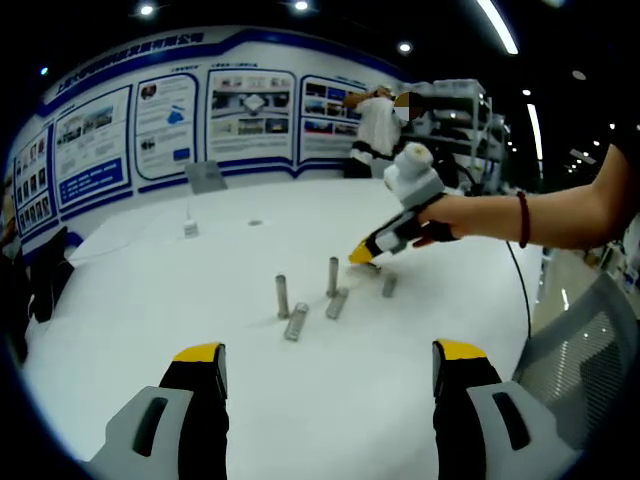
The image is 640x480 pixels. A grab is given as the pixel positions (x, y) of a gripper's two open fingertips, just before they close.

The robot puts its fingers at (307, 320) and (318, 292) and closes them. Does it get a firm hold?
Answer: No

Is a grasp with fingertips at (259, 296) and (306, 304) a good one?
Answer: Yes

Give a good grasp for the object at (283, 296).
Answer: [[272, 311], [288, 286]]

